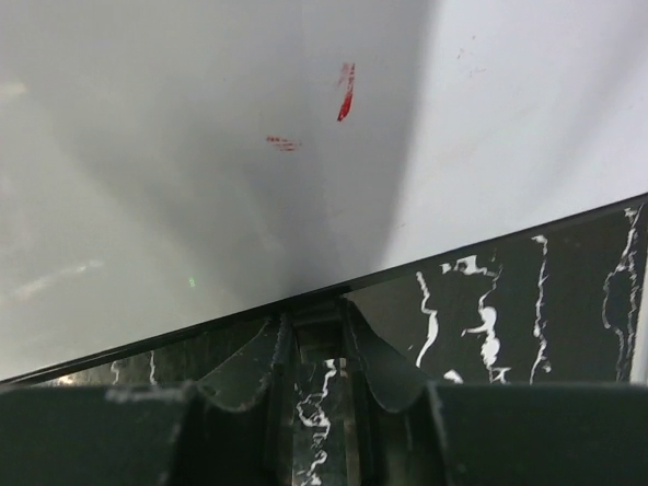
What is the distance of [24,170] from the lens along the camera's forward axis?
0.122 metres

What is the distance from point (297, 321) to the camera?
0.421 feet

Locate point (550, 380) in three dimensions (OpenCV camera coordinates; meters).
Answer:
(0.105, 0.064, 0.196)

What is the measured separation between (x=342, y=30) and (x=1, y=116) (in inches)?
3.86

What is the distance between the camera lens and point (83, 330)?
0.139 m

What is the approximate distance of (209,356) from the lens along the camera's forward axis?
15.0 centimetres

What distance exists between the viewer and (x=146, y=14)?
11.6 centimetres

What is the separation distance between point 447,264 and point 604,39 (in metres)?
0.090

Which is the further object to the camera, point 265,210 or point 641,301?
point 641,301

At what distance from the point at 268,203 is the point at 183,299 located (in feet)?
0.141

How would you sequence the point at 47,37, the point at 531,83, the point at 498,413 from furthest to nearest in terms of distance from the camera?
the point at 531,83 → the point at 47,37 → the point at 498,413

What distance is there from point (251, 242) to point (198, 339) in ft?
0.132

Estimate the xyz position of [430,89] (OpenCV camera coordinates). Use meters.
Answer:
(0.033, -0.048, 0.134)

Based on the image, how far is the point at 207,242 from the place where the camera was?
13.6cm

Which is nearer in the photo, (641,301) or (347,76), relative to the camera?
(347,76)

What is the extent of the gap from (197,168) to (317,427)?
0.111 meters

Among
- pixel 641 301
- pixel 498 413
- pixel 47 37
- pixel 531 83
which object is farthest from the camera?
pixel 641 301

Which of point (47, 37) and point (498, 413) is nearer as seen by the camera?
point (498, 413)

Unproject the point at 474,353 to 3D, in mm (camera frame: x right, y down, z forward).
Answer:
(64, 46, 179)

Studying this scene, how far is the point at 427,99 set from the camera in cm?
13.5

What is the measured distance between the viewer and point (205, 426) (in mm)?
41

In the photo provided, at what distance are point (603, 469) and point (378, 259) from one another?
0.396 ft

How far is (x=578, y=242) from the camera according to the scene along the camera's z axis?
17.6 cm
